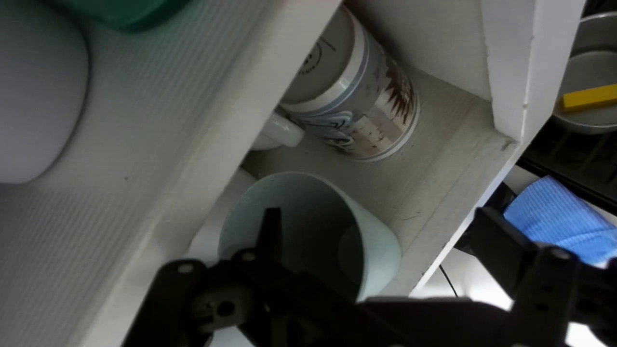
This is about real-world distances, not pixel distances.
The estimated distance from point (560, 323) to point (94, 282) is 12.5 cm.
Comparing how far point (377, 329) and point (94, 282) are from the camera, the nearer is point (377, 329).
Out of point (463, 240) and point (135, 105), closest to the camera is point (135, 105).
For point (295, 317) versus point (594, 208), the deeper object is point (594, 208).
Point (560, 323) has a depth from the camera of 7.8 cm.
Measured in 3D, the distance from point (135, 105) to point (463, 240) is 67.2 cm.
